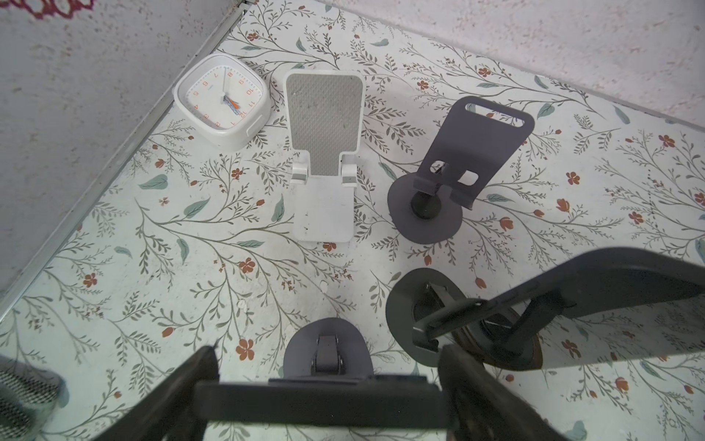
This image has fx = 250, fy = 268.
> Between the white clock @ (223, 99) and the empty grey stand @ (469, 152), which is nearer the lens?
The empty grey stand.
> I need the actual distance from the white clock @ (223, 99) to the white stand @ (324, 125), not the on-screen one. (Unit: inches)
6 in.
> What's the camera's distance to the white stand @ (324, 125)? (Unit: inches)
8 in.
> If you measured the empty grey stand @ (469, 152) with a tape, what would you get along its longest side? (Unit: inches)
6 in.
